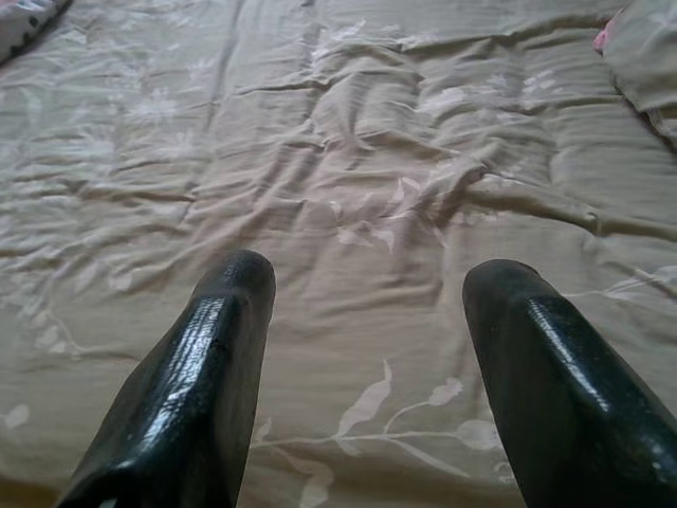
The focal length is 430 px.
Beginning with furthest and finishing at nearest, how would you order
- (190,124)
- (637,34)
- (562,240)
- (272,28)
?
(272,28), (190,124), (637,34), (562,240)

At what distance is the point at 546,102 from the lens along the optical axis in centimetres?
54.6

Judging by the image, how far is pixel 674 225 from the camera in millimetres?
408

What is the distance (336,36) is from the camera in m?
0.679

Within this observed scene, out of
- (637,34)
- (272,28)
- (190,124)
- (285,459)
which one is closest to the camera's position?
(285,459)

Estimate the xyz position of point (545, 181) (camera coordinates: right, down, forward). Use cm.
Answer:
(22.5, -8.2, 46.9)

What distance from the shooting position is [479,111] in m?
0.547

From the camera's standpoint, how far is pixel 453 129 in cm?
53.0

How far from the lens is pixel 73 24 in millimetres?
799

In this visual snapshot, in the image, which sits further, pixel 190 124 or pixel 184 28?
pixel 184 28

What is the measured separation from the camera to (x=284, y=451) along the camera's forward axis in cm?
33.9

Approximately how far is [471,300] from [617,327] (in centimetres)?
33.7

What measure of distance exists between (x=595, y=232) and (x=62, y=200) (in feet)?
2.033

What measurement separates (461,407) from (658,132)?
0.408 metres

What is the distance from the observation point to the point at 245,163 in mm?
533

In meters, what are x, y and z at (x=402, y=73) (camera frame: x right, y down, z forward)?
(0.085, -0.262, 0.609)

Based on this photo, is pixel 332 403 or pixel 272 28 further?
pixel 272 28

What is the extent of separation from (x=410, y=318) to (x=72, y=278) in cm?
36.6

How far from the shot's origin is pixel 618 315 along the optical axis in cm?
36.7

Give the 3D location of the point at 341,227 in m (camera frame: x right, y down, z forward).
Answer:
(-0.003, -0.030, 0.458)

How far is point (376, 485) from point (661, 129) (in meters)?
0.479

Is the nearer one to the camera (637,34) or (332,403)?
(332,403)

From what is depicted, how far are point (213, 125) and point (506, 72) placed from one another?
1.370ft
